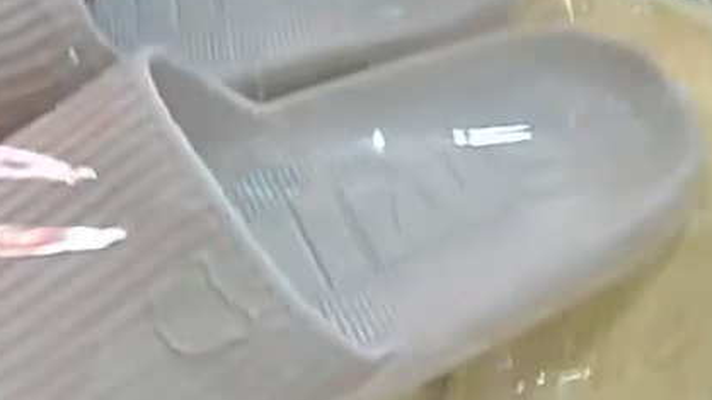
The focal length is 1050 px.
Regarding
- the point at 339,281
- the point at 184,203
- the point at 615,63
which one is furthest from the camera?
the point at 615,63

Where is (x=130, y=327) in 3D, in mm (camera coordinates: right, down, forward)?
(-56, 31, 254)

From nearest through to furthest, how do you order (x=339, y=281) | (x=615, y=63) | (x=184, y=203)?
(x=184, y=203)
(x=339, y=281)
(x=615, y=63)

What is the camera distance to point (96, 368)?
0.840ft

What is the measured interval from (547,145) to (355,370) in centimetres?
9.4

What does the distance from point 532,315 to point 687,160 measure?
0.06 meters

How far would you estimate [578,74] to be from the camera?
32.8 cm

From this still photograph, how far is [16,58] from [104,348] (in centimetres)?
15.6

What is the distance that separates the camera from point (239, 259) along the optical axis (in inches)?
10.00

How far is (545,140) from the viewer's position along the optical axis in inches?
12.57

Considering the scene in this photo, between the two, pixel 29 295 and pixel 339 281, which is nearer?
pixel 29 295

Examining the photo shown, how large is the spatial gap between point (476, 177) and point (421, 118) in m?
0.03

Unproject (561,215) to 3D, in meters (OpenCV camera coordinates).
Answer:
(0.058, 0.005, 0.307)

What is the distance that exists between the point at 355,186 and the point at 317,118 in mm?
26

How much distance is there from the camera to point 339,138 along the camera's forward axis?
318mm

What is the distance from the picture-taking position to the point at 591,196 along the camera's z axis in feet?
1.02

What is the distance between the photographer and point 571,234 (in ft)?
1.00

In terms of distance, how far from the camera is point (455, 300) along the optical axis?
0.962ft

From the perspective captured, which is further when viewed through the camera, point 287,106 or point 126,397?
point 287,106

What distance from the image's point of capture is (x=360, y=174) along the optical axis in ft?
1.03

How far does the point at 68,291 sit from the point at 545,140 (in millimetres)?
147

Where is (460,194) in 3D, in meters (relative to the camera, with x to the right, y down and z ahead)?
(0.030, -0.001, 0.312)
